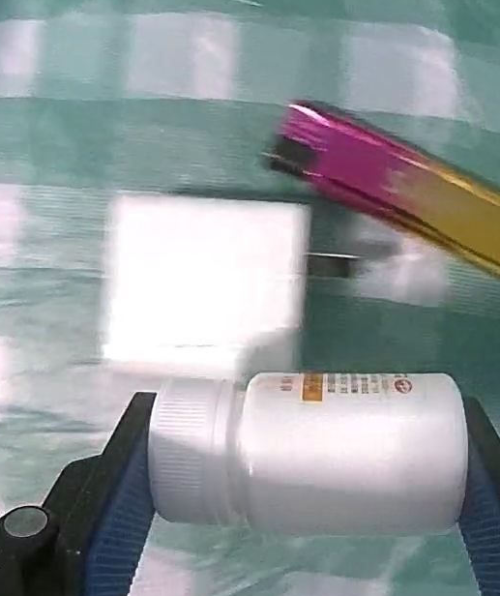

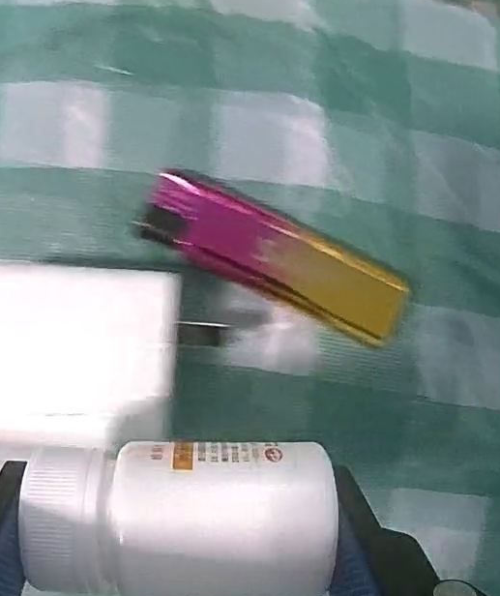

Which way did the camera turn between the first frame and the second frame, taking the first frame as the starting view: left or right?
Right.
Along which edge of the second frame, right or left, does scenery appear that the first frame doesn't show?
Right.
